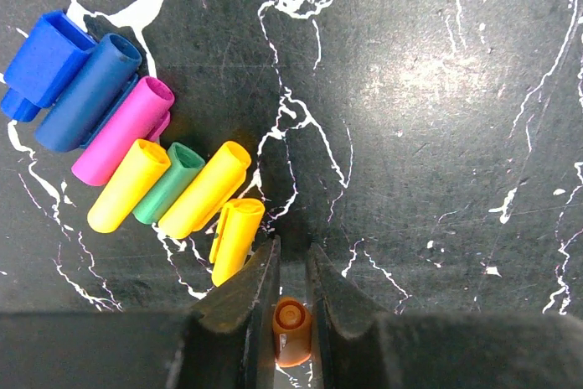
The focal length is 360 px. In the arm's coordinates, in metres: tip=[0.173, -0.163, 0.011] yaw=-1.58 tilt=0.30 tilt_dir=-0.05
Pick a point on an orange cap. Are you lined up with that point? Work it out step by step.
Orange cap: at (292, 316)
Spot straight below the gripper: (292, 250)
Gap right in the image ≈ 0.000 m
Gap up in the image ≈ 0.004 m
Image right, in the arm's axes = (cos(yaw), sin(yaw)) = (cos(-1.58), sin(-1.58)) = (-0.009, -1.000)
Image up, in the arm's axes = (-sin(yaw), cos(yaw)) = (1.000, -0.009)
Move = gap right × image right + gap up × image up = 0.000 × (-0.009, -1.000) + 0.004 × (1.000, -0.009) = (0.004, 0.000) m
Goal = tip + move = (0.173, -0.163) + (0.004, 0.000) = (0.177, -0.163) m
Length of the move = √(0.004² + 0.000²) = 0.004 m
Lined up (within 0.02 m)? 0.004 < 0.02, so yes
